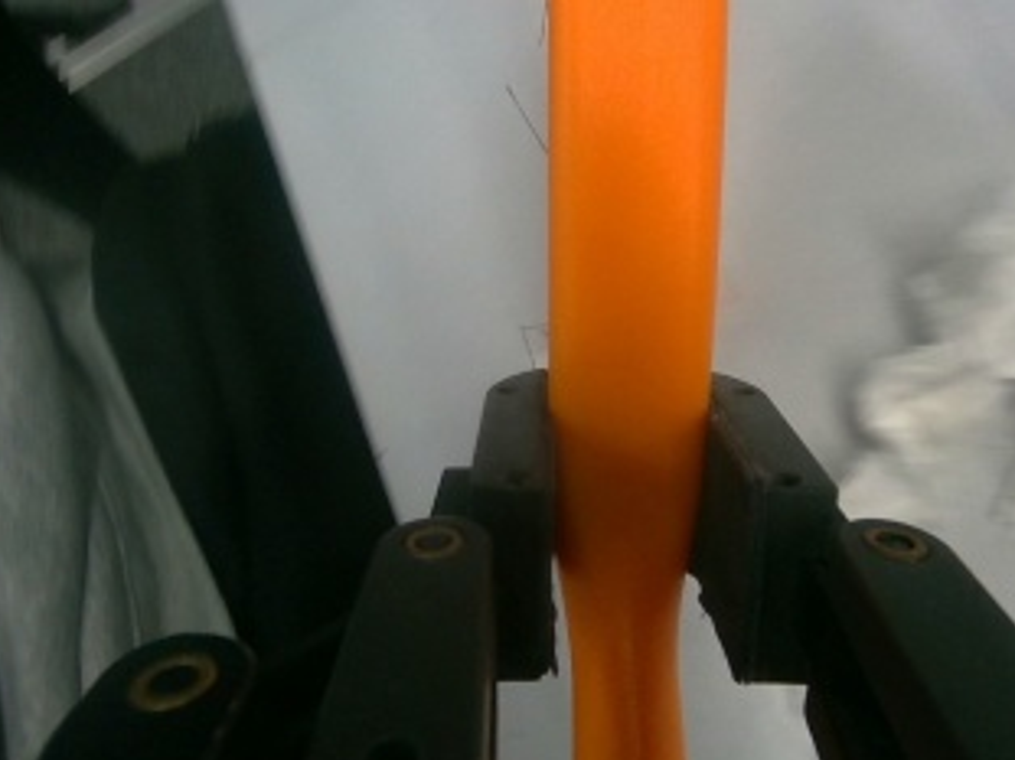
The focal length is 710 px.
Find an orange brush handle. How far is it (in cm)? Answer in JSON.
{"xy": [638, 70], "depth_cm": 8.2}
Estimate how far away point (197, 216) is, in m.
0.309
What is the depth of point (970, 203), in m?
0.179
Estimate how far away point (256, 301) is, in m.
0.287
